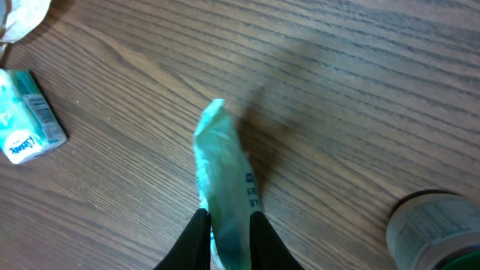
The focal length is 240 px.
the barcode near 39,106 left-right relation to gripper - left
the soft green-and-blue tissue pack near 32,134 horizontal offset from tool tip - left: 7.2 inches
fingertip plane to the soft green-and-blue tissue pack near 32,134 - 4.7 inches
